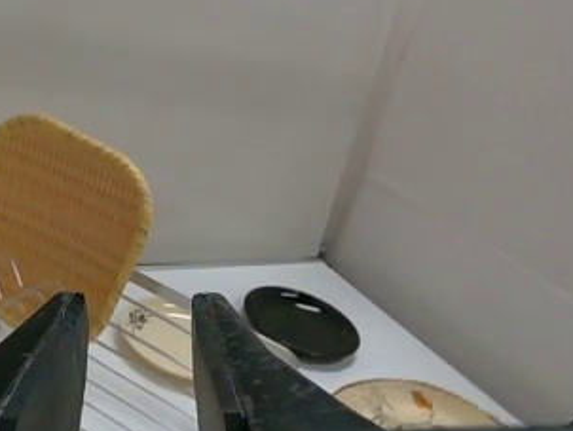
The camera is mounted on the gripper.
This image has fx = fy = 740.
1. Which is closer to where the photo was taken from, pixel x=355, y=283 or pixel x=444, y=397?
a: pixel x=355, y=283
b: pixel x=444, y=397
b: pixel x=444, y=397
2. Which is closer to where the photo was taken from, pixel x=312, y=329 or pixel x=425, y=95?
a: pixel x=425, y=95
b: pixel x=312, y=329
b: pixel x=312, y=329
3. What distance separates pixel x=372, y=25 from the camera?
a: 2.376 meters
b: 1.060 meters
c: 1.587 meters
b: 1.060 meters
